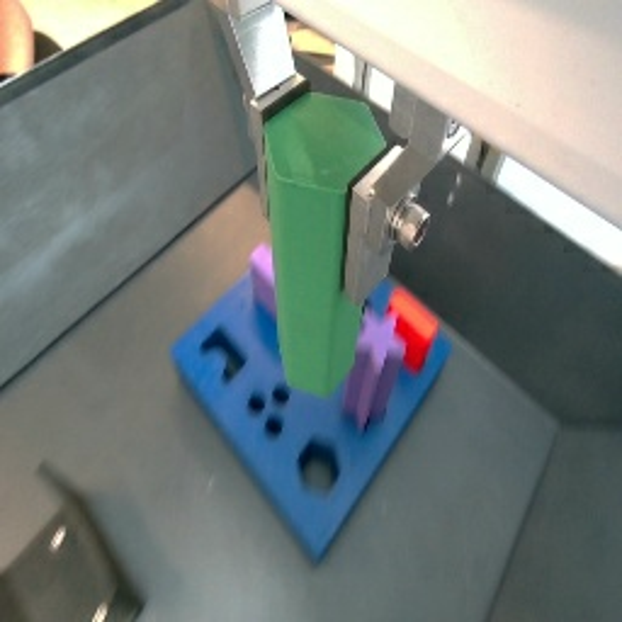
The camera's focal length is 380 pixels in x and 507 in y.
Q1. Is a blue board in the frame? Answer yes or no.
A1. Yes

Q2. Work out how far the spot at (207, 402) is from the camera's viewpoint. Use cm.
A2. 39.8 cm

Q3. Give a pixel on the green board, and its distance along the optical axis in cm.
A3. I can't answer that: there isn't a green board in the photo.

